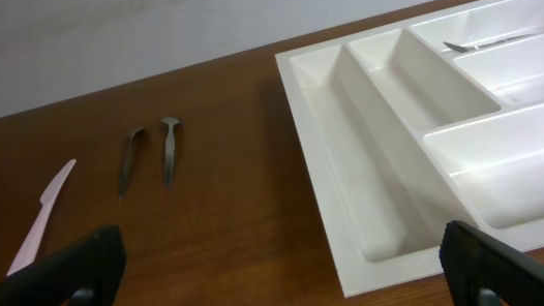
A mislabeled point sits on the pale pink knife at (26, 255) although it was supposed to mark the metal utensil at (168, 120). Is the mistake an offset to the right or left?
left
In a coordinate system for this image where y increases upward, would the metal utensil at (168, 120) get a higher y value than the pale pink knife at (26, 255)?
yes
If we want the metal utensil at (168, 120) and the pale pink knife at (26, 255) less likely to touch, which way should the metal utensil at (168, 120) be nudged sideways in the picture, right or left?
right
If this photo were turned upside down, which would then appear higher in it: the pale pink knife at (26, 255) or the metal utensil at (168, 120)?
the pale pink knife
